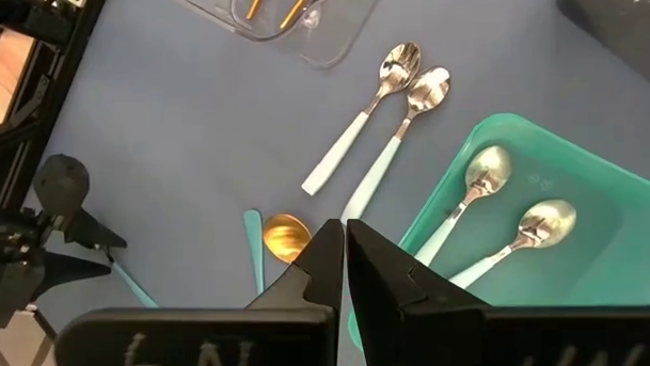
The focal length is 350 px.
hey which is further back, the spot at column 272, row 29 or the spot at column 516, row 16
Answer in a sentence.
Given the spot at column 272, row 29 and the spot at column 516, row 16, the farther one from the lens is the spot at column 272, row 29.

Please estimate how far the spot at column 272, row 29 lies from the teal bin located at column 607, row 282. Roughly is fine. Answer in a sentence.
Going straight from the spot at column 272, row 29 to the teal bin located at column 607, row 282 covers 347 mm.

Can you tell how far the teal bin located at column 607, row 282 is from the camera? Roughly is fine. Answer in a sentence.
Looking through the camera, the teal bin located at column 607, row 282 is about 246 mm away.

